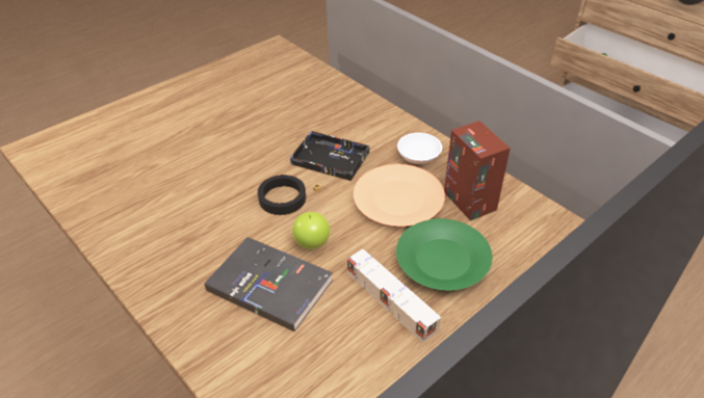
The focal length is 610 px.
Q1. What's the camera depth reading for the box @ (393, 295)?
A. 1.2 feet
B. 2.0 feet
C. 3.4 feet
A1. C. 3.4 feet

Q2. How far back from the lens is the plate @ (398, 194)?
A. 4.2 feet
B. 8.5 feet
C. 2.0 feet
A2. A. 4.2 feet

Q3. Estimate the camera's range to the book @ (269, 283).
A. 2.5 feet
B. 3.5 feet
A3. B. 3.5 feet

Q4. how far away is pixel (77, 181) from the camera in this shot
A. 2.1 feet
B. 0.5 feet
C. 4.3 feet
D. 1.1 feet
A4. C. 4.3 feet

